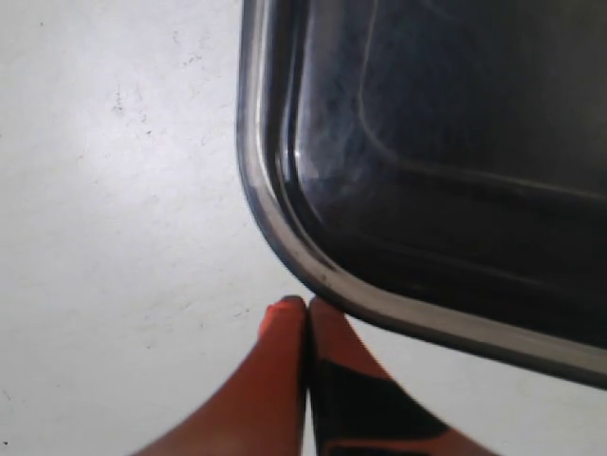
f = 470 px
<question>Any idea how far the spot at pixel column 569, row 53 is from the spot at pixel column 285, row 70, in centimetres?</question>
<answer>9.0 cm</answer>
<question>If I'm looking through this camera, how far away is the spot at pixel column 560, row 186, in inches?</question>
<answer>6.3 in</answer>
